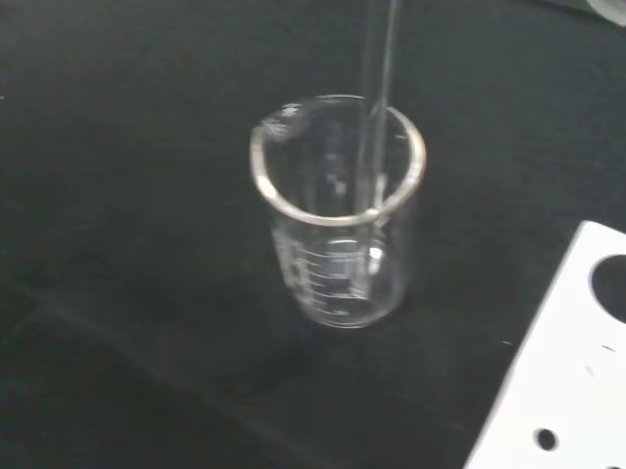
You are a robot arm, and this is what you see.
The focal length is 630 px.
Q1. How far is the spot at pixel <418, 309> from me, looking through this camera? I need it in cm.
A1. roughly 31.9 centimetres

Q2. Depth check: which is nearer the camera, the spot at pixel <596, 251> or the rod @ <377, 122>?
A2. the rod @ <377, 122>

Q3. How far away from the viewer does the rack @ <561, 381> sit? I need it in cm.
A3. roughly 29.2 centimetres

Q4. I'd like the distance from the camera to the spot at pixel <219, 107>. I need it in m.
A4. roughly 0.416 metres

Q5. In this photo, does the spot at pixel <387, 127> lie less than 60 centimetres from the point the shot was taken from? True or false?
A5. true

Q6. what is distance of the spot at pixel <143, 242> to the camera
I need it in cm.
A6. roughly 35.6 centimetres

